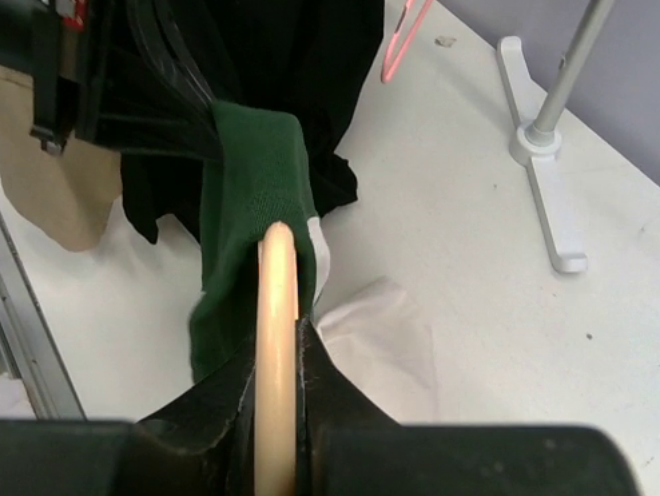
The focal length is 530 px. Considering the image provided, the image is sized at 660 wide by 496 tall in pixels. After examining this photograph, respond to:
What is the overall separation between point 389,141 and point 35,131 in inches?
19.81

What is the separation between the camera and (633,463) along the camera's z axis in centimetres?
3.4

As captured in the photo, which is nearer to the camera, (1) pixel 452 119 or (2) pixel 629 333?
(2) pixel 629 333

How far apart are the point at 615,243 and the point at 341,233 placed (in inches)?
12.49

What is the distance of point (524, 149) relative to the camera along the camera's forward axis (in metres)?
0.66

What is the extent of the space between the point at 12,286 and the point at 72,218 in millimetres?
152

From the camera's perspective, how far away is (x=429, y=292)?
0.58m

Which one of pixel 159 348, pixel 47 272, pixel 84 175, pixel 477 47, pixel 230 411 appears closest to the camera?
pixel 230 411

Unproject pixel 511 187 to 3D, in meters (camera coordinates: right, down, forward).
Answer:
(0.222, -0.073, 0.655)

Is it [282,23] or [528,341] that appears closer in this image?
[282,23]

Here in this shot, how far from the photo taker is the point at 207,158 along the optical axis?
29.5 centimetres

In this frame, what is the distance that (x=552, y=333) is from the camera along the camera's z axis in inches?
21.97

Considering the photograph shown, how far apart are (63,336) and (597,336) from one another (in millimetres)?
570

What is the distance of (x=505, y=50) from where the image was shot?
751mm

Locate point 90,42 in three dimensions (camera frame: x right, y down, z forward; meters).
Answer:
(-0.101, -0.086, 0.218)

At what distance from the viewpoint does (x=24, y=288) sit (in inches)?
22.89

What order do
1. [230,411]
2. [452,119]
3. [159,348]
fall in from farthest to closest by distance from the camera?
[452,119] > [159,348] > [230,411]

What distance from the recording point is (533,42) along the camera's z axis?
73.9 cm

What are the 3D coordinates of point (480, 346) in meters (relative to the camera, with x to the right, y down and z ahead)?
(0.157, 0.104, 0.550)

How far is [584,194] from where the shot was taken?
65.2cm

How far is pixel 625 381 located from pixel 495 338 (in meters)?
0.13

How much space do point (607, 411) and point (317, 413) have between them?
0.53 meters

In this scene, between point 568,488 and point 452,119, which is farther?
point 452,119
